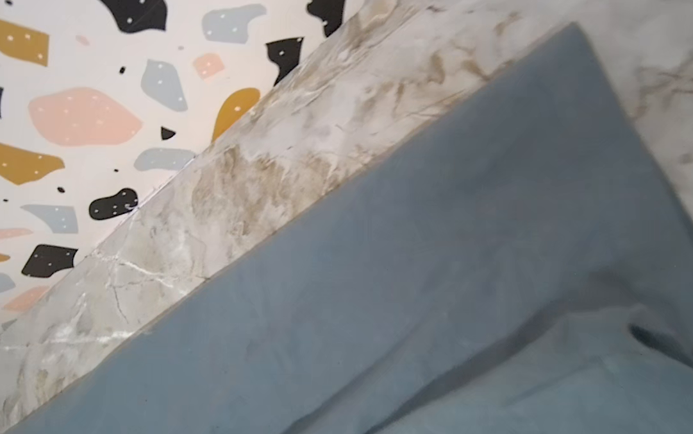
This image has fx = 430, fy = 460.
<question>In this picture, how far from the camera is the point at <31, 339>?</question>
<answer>approximately 16.3 inches</answer>
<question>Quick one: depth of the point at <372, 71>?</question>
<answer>approximately 10.1 inches</answer>
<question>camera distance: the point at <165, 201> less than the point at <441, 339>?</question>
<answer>no</answer>
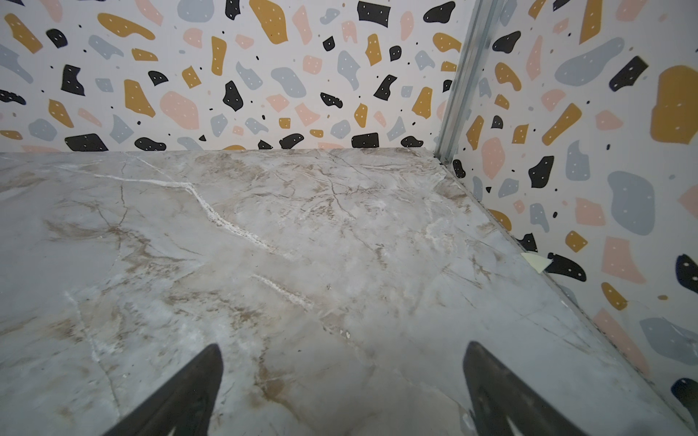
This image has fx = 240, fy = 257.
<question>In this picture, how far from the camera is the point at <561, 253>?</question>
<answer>approximately 12.0 inches</answer>
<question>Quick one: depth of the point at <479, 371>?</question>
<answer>approximately 3.3 inches</answer>
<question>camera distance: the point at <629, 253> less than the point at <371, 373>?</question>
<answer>no</answer>
